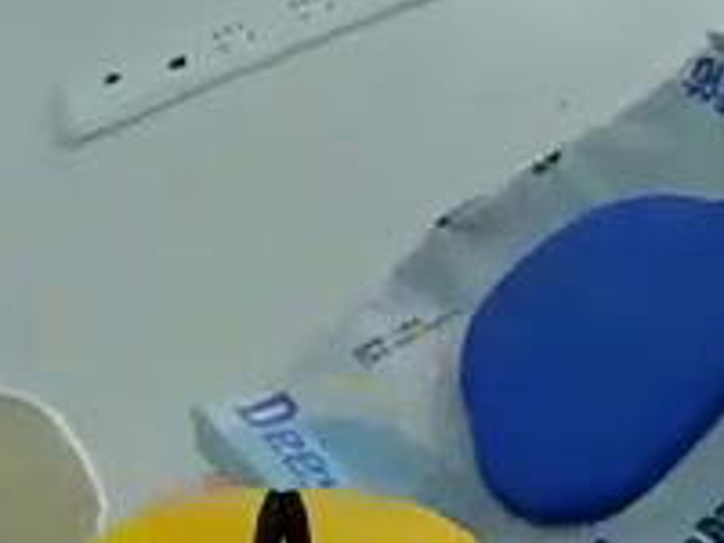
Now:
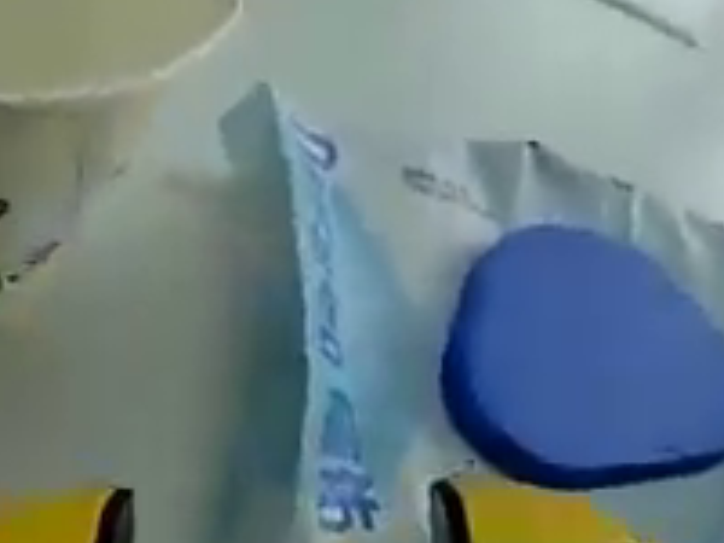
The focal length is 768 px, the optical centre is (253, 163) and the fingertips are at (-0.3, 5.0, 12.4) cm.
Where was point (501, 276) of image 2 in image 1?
[481, 363]
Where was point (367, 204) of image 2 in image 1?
[347, 407]
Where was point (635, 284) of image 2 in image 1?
[615, 235]
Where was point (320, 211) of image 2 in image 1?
[303, 462]
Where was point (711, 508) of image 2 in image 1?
out of view
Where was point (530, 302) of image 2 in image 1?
[519, 359]
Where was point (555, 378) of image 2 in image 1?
[577, 405]
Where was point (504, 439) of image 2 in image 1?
[561, 505]
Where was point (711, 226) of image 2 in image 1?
[652, 99]
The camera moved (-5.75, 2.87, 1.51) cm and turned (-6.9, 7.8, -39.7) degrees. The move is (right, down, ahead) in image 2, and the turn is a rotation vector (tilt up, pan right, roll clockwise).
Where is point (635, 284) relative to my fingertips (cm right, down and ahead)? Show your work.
Match in image 1: (615, 235)
Lens distortion: noticeable, but triangulation still works here
Without the rotation = (615, 235) rotated by (6.9, -7.8, 39.7) degrees = (407, 315)
Shift in x = 407 − 635 = -228 px
Pixels from centre = 407 − 253 = 154 px
Depth = (focal length × move right − pixels from centre × move ahead) / shift = (768 × (-5.75) − 154 × 1.51) / (-228) = (-4416 − 232.54) / (-228) = -4648.54 / (-228) = 20.4 cm
Right of the camera ≈ 11.2 cm
Down from the camera ≈ 3.6 cm
Offset = (right, down, depth) − fingertips = (11.2, 3.6, 20.4) − (-0.3, 5.0, 12.4) = (11.5, -1.4, 8.0) cm
Would closing now pinch that exact spot? no
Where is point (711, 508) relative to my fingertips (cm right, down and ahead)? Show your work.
Match in image 1: out of view, so can't triangulate
Estimated depth ≈ 15.8 cm
Right of the camera ≈ 11.8 cm
Down from the camera ≈ 8.9 cm
Offset = (right, down, depth) − fingertips = (11.8, 8.9, 15.8) − (-0.3, 5.0, 12.4) = (12.1, 3.9, 3.4) cm
Would closing now pinch that exact spot? no
